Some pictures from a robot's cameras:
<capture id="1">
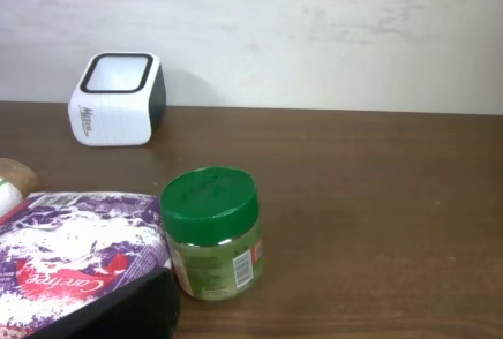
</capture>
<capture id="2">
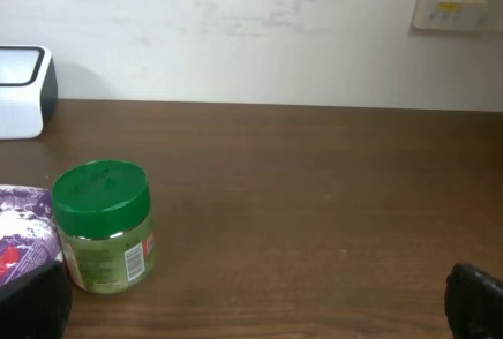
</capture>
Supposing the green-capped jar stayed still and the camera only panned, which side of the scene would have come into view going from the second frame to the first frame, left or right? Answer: left
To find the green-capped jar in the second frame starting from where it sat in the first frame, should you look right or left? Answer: left
